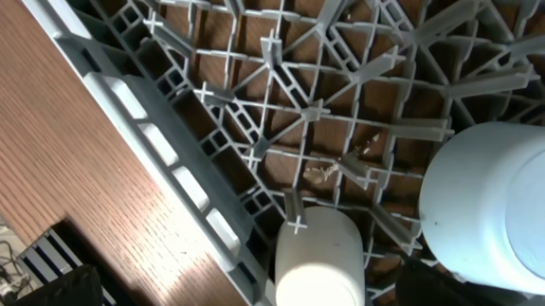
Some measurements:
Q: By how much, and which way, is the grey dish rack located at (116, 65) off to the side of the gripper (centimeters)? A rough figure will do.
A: Left 10 cm.
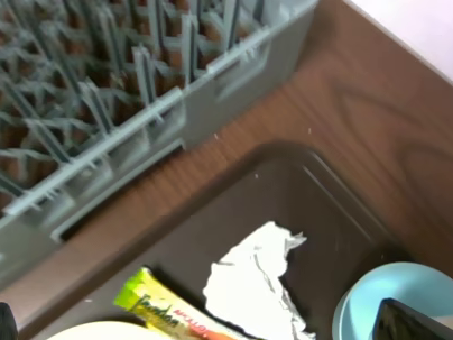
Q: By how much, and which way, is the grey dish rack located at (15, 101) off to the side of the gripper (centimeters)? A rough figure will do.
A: Left 18 cm.
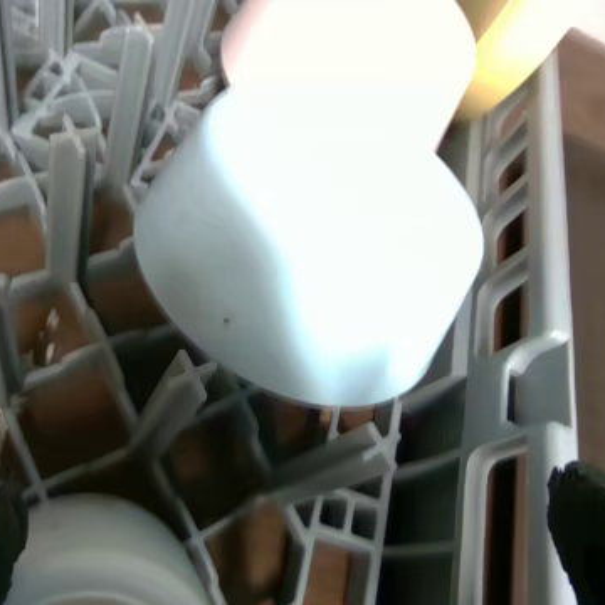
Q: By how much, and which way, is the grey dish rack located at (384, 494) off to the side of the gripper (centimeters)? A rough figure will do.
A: Right 4 cm.
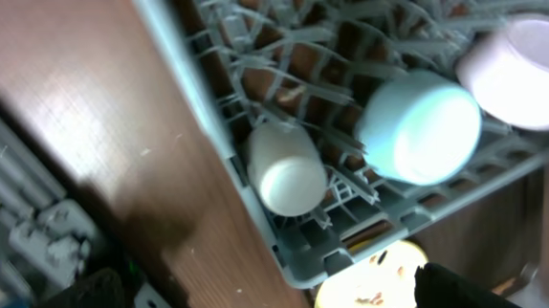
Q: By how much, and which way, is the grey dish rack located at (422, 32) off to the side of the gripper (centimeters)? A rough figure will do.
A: Right 17 cm.
